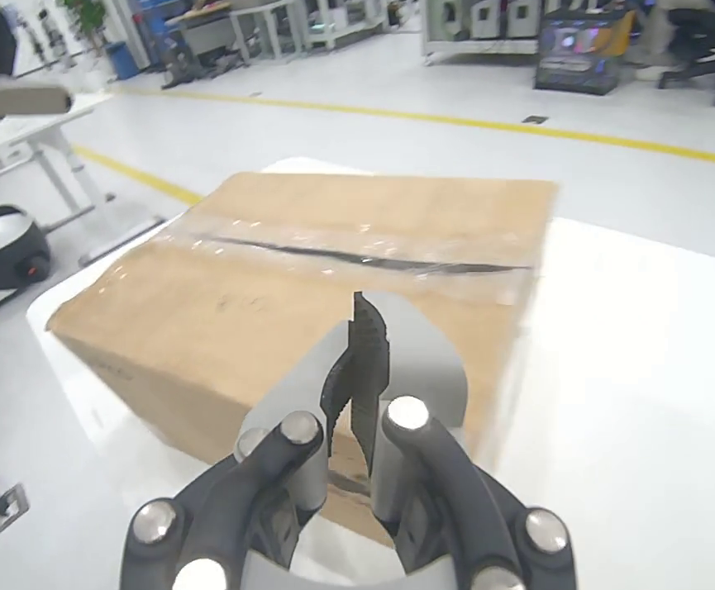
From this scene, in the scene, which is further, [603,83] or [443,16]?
[443,16]

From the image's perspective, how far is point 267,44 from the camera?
16.537 feet

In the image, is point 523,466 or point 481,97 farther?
point 481,97

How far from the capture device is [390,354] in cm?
10.3

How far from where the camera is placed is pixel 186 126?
11.567ft

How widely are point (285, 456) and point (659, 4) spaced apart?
10.753ft

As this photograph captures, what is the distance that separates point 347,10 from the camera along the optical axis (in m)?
4.774

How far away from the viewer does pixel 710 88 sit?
2203 mm

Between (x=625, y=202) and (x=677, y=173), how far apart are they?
1.132 ft

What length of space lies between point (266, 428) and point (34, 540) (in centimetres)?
133.5

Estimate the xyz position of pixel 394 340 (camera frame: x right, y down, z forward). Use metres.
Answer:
(0.009, 0.012, 0.106)

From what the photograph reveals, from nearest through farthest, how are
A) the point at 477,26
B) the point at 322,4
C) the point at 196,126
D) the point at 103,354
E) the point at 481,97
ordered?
the point at 103,354, the point at 481,97, the point at 477,26, the point at 196,126, the point at 322,4

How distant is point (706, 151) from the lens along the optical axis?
171.9cm

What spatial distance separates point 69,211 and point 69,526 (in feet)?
7.196

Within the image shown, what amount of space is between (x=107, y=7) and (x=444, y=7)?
469.4cm

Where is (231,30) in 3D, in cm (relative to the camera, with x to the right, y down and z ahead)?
(-159.6, -330.2, 506.8)

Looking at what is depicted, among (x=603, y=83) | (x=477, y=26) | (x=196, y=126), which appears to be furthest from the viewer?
(x=196, y=126)

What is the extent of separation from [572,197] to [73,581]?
2.054 meters

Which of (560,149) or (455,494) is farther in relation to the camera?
(560,149)

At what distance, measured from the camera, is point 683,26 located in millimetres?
2156

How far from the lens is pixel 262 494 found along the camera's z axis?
72 millimetres

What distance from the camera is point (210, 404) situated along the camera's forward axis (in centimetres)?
21.6

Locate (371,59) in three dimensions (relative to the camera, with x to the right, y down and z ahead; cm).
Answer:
(12.1, -230.2, 399.9)
